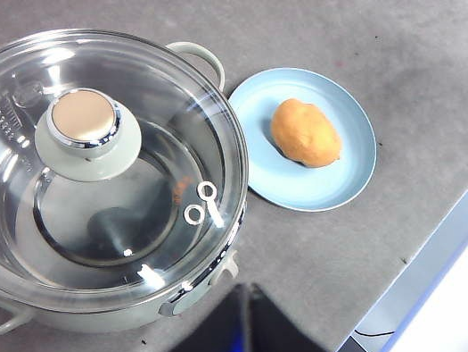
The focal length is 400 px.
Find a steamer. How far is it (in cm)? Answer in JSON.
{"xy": [88, 316], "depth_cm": 28.7}
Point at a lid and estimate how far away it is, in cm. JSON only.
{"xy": [160, 170], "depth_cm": 42.2}
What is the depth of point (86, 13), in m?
0.52
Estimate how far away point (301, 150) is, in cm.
47.1
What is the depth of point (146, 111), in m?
0.40
